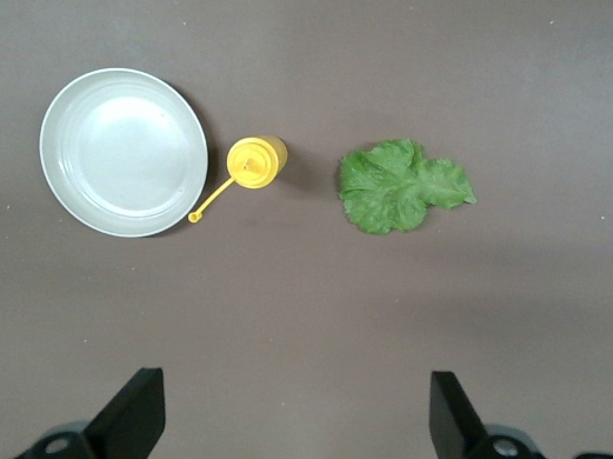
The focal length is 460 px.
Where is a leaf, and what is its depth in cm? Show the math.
Pixel: (390, 184)
Edges: (344, 204), (457, 165)
Size in the image = √((457 − 344)² + (204 − 165)²) = 120 px
Actual size ≈ 14.7 cm
Distance = focal length × actual size / size in the image = 460 × 14.7 / 120 = 56.4 cm
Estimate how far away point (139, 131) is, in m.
0.549
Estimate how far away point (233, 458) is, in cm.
64.0
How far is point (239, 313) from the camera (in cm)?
59.9
